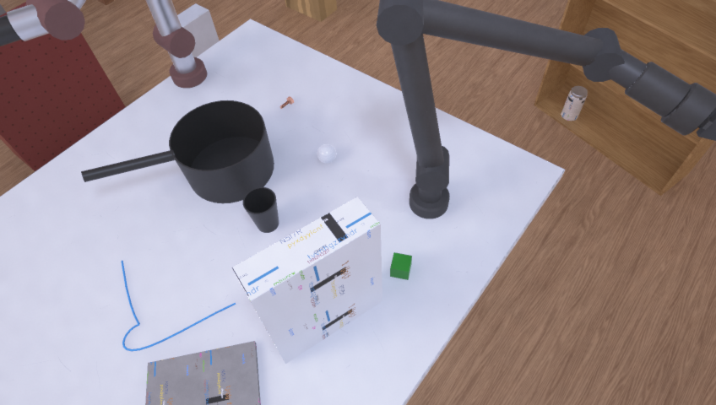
Question: Which is at a greater distance from the camera, the box at <316, 278> or the cube at <400, 266>?
A) the cube
B) the box
Answer: A)

Question: i need the depth for the spot at pixel <105, 375>
A) 153.1 centimeters
B) 86.0 centimeters
Answer: B)

Question: What is the depth value of the spot at pixel <404, 280>?
A) 93.5 centimeters
B) 46.7 centimeters
Answer: A)

Question: Please tell me the depth of the pot at <212, 148> as seen from the camera.
A) 36.7 centimeters
B) 203.3 centimeters
C) 65.0 centimeters
D) 114.9 centimeters
Answer: D)

Question: Please give distance of the spot at pixel <700, 162> from the cube at <400, 266>.
A) 654.3 centimeters
B) 185.3 centimeters
C) 1229.4 centimeters
D) 348.2 centimeters
Answer: B)

Question: Please compute the straight-line distance between the box at <316, 278> and the cup at <261, 204>.
A) 55.4 centimeters
B) 135.1 centimeters
C) 35.4 centimeters
D) 86.5 centimeters
Answer: C)

